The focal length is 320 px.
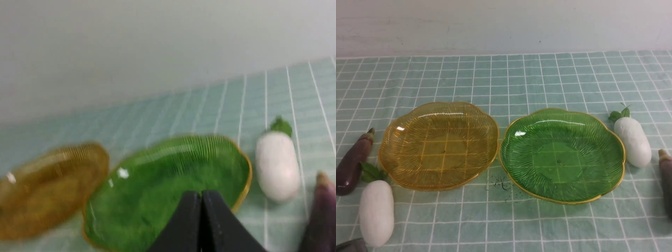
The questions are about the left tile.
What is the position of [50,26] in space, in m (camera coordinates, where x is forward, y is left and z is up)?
(0.836, 0.295, 0.250)

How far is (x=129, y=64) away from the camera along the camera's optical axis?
2.766 feet

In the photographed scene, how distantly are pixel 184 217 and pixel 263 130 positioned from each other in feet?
1.661

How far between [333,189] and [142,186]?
29.6 centimetres

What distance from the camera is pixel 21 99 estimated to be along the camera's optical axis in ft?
3.318

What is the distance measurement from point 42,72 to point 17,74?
0.277 feet

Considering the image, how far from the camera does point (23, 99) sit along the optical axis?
101.1 cm

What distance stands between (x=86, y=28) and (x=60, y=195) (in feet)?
1.387

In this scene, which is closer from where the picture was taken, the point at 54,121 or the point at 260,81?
the point at 260,81

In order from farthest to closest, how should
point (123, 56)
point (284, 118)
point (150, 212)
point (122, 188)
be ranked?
point (123, 56) → point (284, 118) → point (122, 188) → point (150, 212)

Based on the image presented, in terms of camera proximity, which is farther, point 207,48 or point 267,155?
point 207,48

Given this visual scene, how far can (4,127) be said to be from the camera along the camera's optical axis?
1.100 metres

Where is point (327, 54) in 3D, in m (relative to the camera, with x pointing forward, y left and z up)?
(0.700, -0.358, 0.162)

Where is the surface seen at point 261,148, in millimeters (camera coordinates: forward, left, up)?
(453, -136, -32)

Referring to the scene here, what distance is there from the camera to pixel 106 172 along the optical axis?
22.94 inches

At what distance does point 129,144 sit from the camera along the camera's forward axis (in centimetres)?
72.3

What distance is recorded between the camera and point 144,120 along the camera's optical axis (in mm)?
803

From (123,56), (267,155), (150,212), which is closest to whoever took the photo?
(267,155)

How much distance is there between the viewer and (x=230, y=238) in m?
0.080

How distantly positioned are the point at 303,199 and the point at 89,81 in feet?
2.217

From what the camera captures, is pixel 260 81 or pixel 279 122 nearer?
pixel 279 122

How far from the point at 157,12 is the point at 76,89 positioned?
0.343 meters

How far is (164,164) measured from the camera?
0.565 metres
